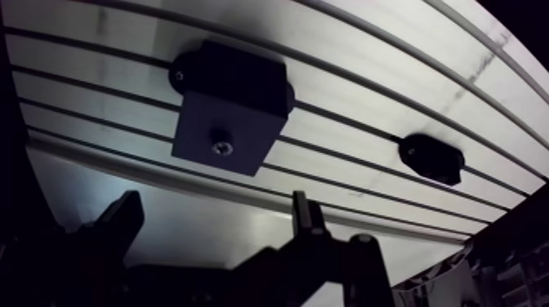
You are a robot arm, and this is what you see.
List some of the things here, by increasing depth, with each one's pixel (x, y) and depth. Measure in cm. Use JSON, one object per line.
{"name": "small black plastic part", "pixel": [237, 103], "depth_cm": 21.1}
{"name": "small black plastic part", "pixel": [430, 157], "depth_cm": 32.1}

